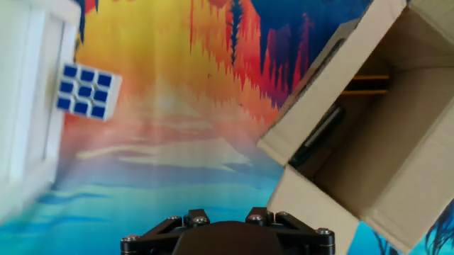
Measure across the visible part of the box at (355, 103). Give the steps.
Physical span ≈ 21.7 cm
Opposite edges: (355, 20), (355, 231)
Span in the image = 231 - 20 = 211 px
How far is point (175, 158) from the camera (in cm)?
44.6
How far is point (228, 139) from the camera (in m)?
0.455
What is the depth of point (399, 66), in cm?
45.3
